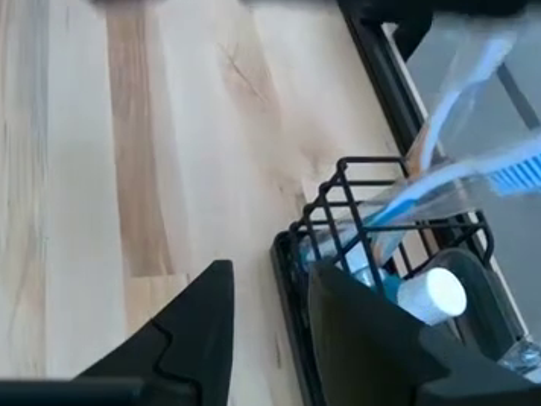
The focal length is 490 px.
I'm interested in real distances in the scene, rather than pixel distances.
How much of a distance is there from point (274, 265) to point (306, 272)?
32 mm

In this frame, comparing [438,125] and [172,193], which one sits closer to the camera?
[438,125]

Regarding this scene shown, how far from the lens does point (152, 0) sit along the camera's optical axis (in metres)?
0.415

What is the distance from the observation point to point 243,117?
380mm

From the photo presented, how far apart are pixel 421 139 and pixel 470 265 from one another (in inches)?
2.67

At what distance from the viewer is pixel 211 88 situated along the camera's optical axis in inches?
15.16

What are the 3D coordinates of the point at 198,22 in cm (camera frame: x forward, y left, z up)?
(41.9, 6.3, 15.6)

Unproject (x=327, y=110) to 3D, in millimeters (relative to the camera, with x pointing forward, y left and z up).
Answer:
(413, -46, 77)

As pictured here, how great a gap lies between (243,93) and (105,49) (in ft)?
0.372

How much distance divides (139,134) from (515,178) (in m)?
0.247

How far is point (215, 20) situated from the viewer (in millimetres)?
427

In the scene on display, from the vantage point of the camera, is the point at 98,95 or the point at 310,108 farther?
the point at 310,108

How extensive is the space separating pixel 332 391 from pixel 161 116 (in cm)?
29.7

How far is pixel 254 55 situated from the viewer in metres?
0.419

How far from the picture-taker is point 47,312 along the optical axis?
0.862 ft

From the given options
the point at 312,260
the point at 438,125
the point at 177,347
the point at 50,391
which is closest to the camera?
the point at 50,391

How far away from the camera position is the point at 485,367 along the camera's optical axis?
0.065 metres

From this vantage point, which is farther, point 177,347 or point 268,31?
point 268,31

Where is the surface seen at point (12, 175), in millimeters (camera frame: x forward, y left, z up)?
(296, 162, 17)

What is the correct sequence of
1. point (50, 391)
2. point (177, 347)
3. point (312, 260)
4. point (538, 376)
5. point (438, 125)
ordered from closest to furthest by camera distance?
point (50, 391) < point (177, 347) < point (538, 376) < point (438, 125) < point (312, 260)

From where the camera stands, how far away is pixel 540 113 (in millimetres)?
2050

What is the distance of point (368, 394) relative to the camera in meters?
0.074

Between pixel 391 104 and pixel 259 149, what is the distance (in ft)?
0.437
